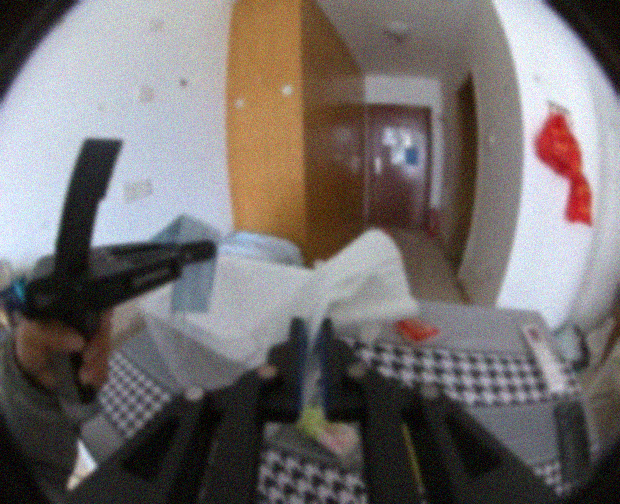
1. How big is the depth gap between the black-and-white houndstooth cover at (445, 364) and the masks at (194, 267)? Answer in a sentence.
Taking the masks at (194, 267) as the reference, the black-and-white houndstooth cover at (445, 364) is farther away by 12.4 centimetres.
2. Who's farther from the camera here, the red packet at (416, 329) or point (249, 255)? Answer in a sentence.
In this photo, of the red packet at (416, 329) and point (249, 255), the more distant one is point (249, 255).
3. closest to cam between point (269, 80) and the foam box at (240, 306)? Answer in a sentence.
Point (269, 80) and the foam box at (240, 306) differ in depth, and the closer of them is the foam box at (240, 306).
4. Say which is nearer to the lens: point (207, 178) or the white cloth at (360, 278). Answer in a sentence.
Of the white cloth at (360, 278) and point (207, 178), the one nearer the lens is the white cloth at (360, 278).
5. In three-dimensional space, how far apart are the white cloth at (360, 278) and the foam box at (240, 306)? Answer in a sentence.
Measured point to point, the white cloth at (360, 278) and the foam box at (240, 306) are 26.9 centimetres apart.
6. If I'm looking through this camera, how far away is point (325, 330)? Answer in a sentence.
Point (325, 330) is at a depth of 10.9 centimetres.
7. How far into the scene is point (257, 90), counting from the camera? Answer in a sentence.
From the look of it, point (257, 90) is 122.2 centimetres from the camera.
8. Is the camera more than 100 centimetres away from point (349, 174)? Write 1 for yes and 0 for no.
1
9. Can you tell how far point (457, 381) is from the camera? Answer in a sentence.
Seen from the camera, point (457, 381) lies at a depth of 29.2 centimetres.
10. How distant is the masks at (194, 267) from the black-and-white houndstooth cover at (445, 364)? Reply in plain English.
Straight-line distance, the black-and-white houndstooth cover at (445, 364) to the masks at (194, 267): 39.9 centimetres.
